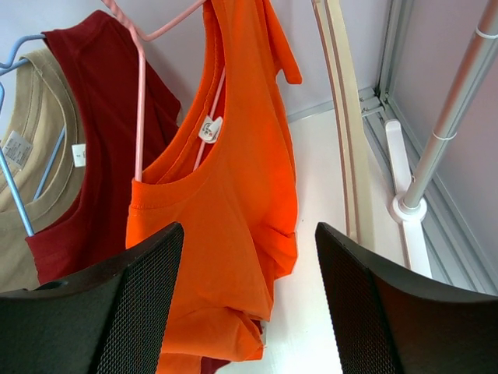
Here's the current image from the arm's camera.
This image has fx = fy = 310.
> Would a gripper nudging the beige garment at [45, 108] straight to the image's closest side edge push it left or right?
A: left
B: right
A
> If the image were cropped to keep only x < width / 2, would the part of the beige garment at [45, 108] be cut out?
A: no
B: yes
A
